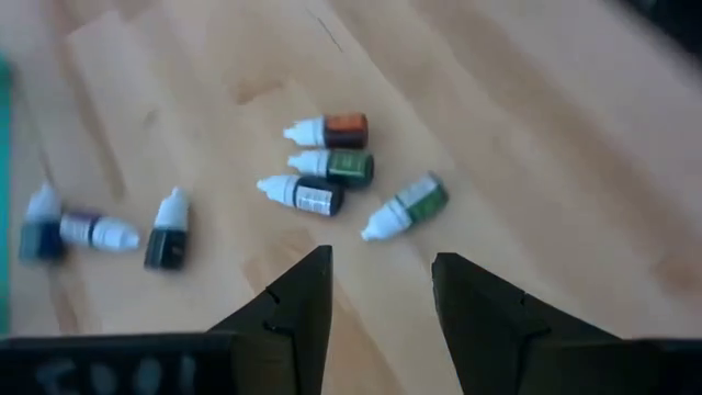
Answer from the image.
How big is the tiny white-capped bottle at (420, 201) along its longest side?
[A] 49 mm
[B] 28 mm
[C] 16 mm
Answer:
A
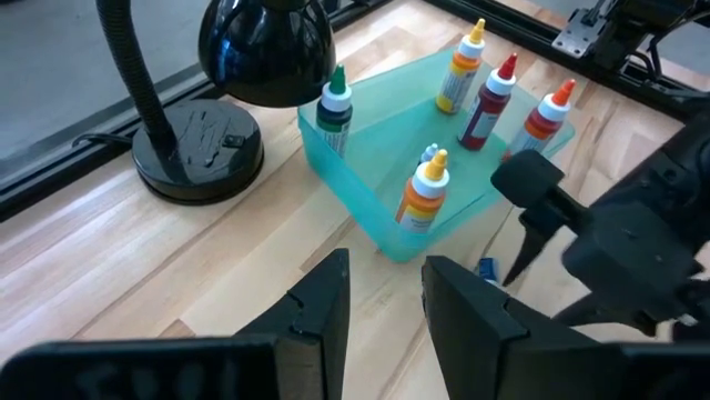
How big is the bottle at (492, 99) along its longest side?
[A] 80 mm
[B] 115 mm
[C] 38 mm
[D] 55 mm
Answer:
B
